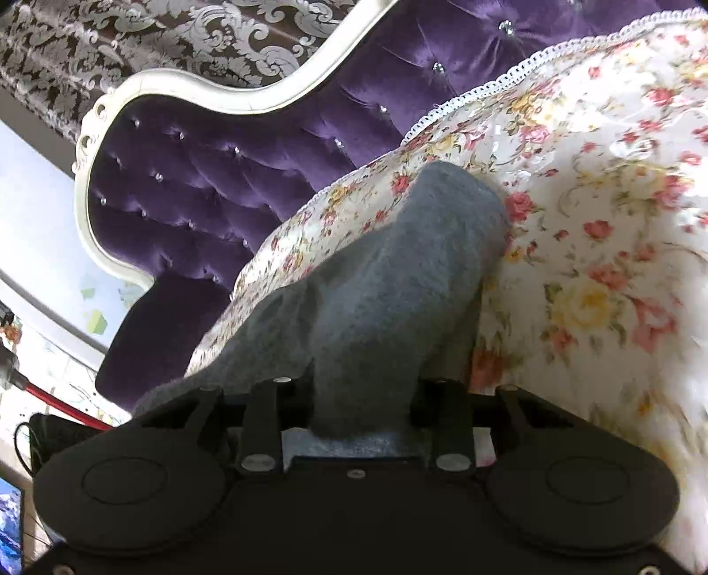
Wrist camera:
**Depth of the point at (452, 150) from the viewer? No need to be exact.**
~0.25 meters

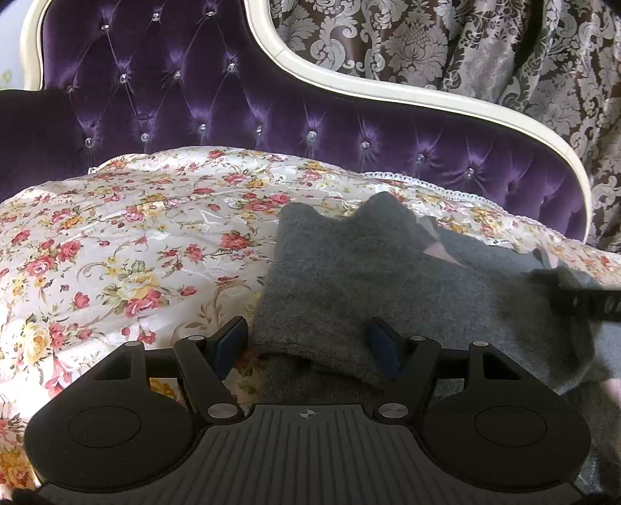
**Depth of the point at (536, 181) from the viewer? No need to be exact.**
~0.39 meters

